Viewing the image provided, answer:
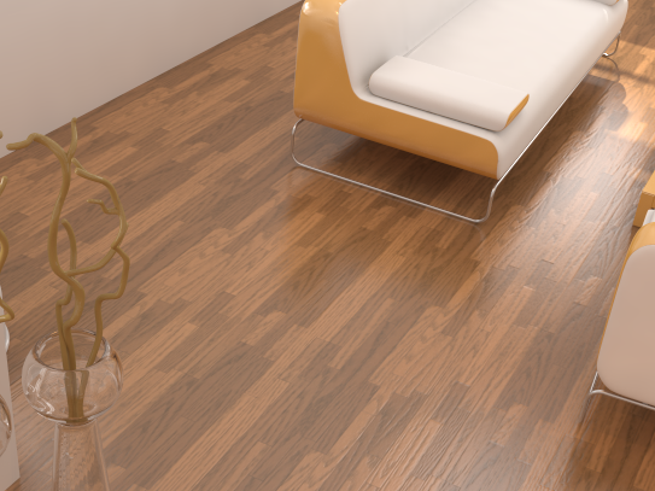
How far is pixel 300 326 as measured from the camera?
3.27 metres

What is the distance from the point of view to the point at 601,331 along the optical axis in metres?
3.38

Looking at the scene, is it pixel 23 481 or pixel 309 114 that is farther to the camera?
pixel 309 114

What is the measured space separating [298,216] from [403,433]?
1.15 m

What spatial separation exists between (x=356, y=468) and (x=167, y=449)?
1.61 feet

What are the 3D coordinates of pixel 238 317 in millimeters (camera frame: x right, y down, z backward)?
(-270, 221, -3283)

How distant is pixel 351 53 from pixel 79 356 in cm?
185

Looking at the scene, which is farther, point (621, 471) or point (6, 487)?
point (621, 471)

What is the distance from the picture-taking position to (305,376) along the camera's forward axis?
3068mm

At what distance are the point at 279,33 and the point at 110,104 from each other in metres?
1.14

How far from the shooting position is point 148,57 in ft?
15.1

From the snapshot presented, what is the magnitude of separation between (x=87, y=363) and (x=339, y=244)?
1562mm

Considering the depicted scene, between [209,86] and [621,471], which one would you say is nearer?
[621,471]

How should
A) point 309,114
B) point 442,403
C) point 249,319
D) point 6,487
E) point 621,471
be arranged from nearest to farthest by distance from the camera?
1. point 6,487
2. point 621,471
3. point 442,403
4. point 249,319
5. point 309,114

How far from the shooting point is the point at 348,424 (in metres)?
2.91

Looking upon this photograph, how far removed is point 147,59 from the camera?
15.1 ft

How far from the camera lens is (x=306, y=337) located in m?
3.23

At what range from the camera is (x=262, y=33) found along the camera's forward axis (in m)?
5.23

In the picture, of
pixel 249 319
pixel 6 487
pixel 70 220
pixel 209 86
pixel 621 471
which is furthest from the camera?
pixel 209 86

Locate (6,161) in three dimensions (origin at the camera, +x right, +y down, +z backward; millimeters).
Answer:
(-1142, -298, -3965)

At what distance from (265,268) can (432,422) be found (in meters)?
0.87

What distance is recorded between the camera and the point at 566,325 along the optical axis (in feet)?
11.1

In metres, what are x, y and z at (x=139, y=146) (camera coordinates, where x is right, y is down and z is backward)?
(-0.71, -0.37, -4.15)
